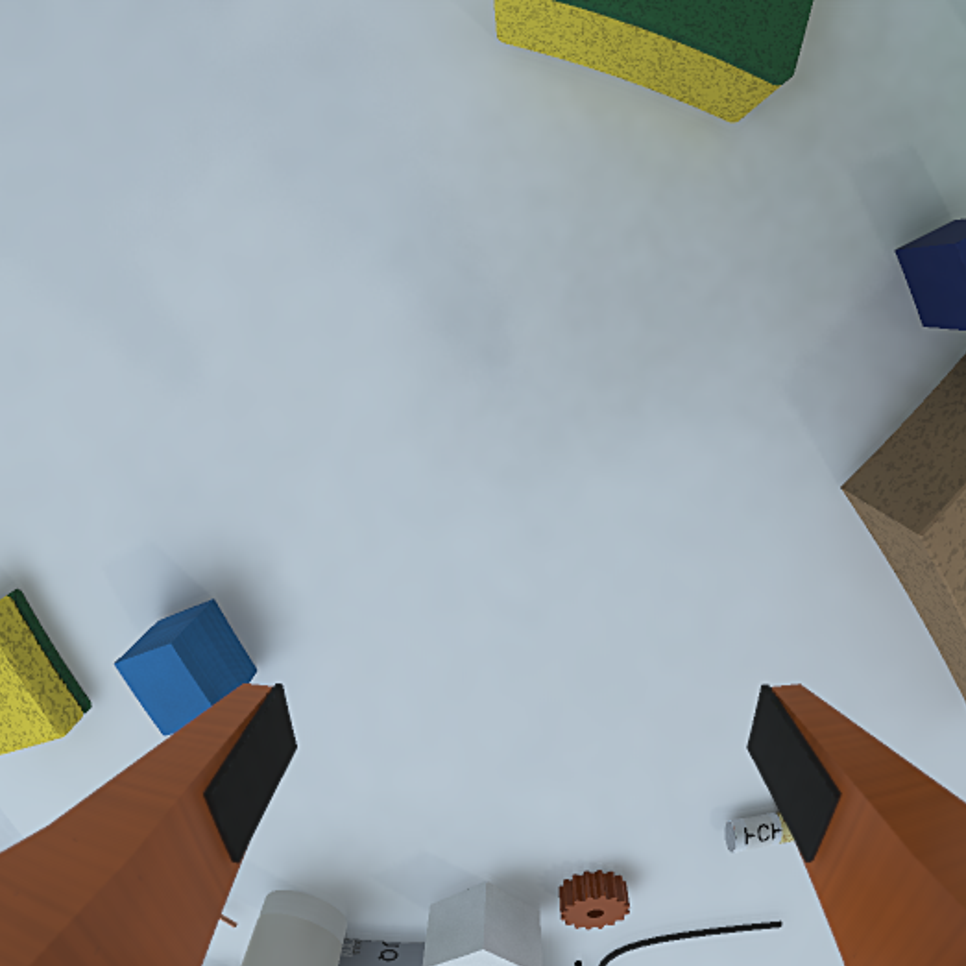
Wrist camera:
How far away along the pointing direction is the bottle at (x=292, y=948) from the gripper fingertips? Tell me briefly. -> 0.052 meters ahead.
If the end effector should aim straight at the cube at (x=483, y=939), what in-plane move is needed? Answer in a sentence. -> 0.017 meters left and 0.156 meters down should do it.
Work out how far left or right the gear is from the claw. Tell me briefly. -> Close to 0.028 meters right.
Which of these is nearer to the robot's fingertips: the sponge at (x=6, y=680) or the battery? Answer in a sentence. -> That would be the battery.
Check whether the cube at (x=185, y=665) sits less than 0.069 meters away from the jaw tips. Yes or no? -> No
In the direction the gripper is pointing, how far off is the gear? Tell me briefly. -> Something like 0.070 meters.
